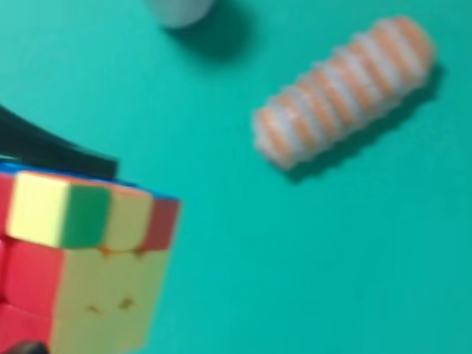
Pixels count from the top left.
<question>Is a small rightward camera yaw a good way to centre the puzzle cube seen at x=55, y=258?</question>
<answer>No</answer>
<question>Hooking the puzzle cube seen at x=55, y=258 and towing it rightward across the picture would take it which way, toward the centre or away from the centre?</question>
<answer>Toward the centre</answer>
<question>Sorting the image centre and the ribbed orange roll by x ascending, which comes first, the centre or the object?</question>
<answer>The centre</answer>
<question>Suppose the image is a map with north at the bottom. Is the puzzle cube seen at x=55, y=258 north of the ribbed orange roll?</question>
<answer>Yes</answer>
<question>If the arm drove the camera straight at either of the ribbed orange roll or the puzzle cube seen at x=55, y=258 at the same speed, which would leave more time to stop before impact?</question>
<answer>The ribbed orange roll</answer>
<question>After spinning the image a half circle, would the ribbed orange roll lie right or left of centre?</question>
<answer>Left</answer>
